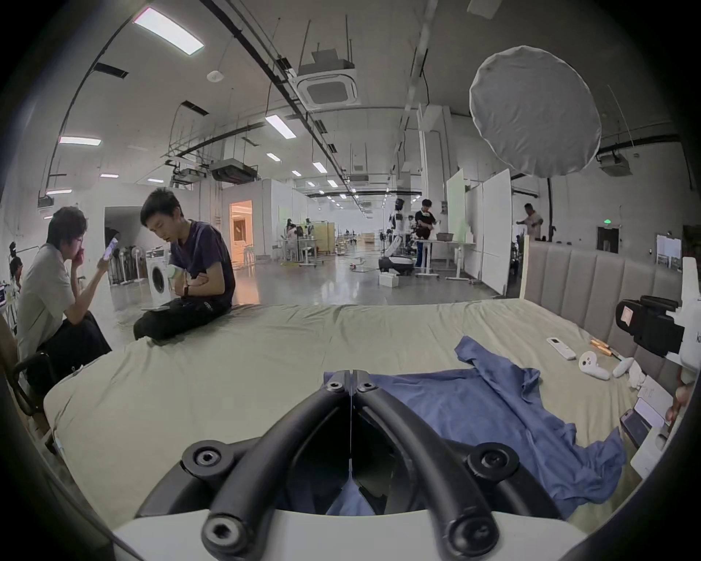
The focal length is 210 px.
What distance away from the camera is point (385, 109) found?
15.714 feet

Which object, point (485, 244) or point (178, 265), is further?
point (485, 244)

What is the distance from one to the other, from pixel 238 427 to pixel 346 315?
0.654 metres

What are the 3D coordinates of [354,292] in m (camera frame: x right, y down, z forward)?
(0.057, 0.159, 3.184)

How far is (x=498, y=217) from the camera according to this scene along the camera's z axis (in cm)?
241.3

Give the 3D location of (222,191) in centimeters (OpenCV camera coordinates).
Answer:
(-484.0, -341.1, 641.0)

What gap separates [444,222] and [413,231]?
6.297ft

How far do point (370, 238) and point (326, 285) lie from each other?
11.521 feet

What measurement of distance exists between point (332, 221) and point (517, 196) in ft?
25.844

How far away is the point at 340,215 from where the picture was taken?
7.156m

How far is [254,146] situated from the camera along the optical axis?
5836 millimetres

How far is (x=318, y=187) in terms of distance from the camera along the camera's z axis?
7.333m

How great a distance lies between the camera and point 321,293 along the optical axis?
3.181m

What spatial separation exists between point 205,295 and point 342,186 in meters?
7.358

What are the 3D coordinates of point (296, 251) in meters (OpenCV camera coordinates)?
(-1.592, -0.902, 5.971)

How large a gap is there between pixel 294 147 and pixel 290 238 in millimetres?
3368

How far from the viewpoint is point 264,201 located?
6379 millimetres

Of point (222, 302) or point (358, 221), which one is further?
point (358, 221)

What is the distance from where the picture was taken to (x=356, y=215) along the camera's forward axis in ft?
23.155

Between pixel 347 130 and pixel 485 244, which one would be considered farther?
pixel 347 130

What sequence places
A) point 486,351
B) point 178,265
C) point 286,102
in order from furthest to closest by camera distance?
point 286,102
point 178,265
point 486,351

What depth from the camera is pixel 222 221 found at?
6.581 m

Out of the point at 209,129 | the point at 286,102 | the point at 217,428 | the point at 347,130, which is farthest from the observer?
the point at 347,130
